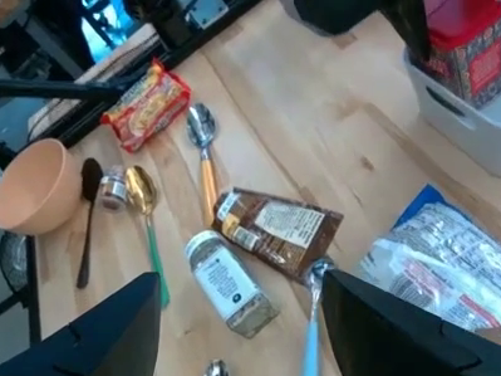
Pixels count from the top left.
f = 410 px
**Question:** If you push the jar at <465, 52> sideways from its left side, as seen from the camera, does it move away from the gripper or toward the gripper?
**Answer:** away from the gripper

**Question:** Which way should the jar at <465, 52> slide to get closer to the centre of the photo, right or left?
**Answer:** left

